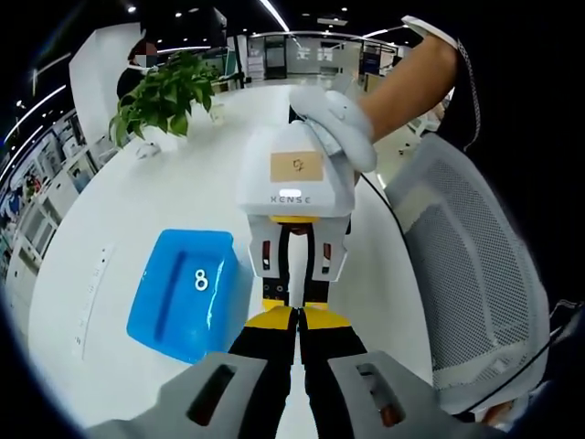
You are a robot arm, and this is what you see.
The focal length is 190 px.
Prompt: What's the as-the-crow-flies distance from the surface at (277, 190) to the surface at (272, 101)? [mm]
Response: 1034 millimetres

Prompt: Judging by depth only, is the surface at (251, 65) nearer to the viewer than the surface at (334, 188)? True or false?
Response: false

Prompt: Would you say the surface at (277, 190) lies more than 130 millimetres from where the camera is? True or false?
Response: false

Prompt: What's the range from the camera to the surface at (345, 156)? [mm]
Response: 99 millimetres

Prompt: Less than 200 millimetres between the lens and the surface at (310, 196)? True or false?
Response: true

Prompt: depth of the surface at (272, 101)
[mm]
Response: 899 millimetres

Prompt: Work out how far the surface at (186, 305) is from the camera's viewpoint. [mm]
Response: 216 millimetres

